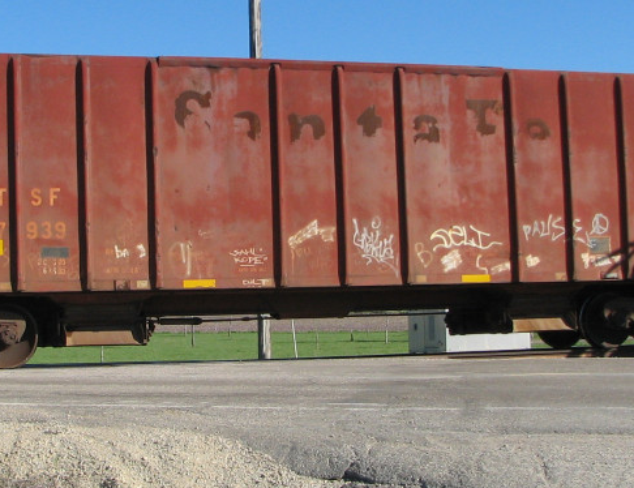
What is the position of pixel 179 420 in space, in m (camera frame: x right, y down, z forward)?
(-1.12, 1.43, 7.59)

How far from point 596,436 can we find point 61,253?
729 centimetres

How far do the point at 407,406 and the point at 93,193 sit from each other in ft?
18.3

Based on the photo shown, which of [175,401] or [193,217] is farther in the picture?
[193,217]

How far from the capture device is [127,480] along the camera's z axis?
5.94 meters

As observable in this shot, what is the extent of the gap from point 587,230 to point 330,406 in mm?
6847

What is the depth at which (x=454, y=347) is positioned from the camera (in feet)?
75.0

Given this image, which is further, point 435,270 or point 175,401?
point 435,270

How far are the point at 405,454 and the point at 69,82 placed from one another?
761cm

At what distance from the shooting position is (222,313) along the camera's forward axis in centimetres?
1323

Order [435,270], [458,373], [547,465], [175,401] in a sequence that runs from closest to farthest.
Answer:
[547,465]
[175,401]
[458,373]
[435,270]

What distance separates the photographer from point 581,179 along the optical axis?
46.3 ft

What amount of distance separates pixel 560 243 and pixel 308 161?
3860 millimetres

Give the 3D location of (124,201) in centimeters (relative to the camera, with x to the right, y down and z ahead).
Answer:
(-255, -56, 1229)

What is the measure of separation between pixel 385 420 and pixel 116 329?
5.76 meters

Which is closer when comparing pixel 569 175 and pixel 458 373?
pixel 458 373

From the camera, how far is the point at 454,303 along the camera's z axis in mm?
14160

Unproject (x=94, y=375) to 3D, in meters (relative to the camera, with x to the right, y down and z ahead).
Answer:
(-2.63, 1.55, 10.97)

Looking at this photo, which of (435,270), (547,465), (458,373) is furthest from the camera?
(435,270)

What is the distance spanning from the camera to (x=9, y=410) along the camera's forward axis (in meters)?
7.84

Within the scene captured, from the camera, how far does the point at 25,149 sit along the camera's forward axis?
39.3 feet

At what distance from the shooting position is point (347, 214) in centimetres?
1302

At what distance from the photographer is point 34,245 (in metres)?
11.9
